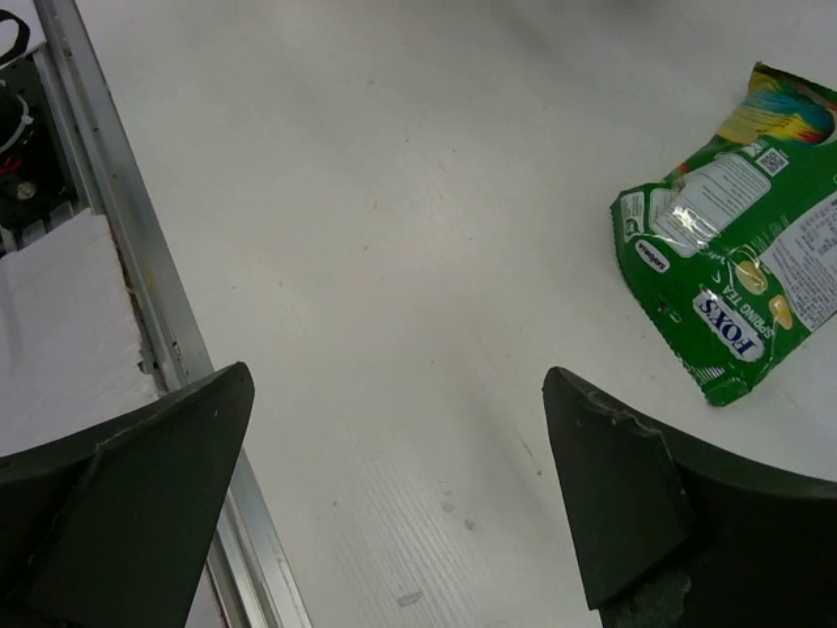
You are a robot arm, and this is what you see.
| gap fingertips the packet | 21.2 centimetres |
